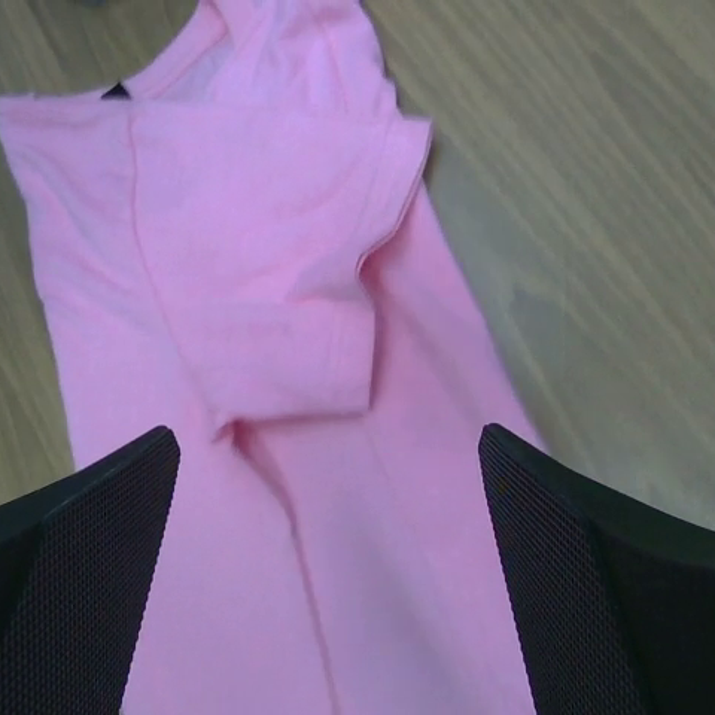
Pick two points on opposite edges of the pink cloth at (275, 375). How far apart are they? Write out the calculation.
Physical size ≈ 24.0 cm
Endpoints: (68, 421), (486, 330)
Size in pixels = sqrt((486 - 68)^2 + (421 - 330)^2) = 428 px
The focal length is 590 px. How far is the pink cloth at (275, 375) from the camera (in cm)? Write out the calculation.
Distance from the camera = focal length * physical size / size in pixels = 590 * 24.0 / 428 = 33.1 cm
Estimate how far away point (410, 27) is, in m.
0.329
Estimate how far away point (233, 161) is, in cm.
33.4
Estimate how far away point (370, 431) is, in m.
0.295
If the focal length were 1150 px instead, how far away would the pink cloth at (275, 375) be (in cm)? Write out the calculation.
Distance from the camera = focal length * physical size / size in pixels = 1150 * 24.0 / 428 = 64.5 cm
